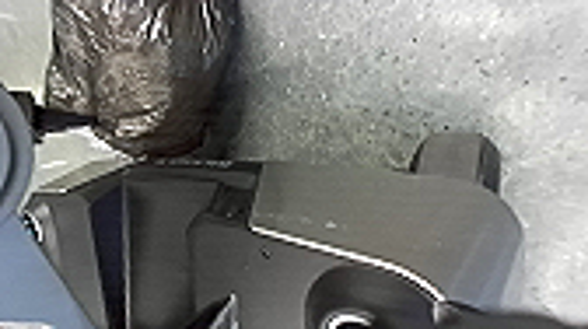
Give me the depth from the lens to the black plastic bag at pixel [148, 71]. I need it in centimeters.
41.1
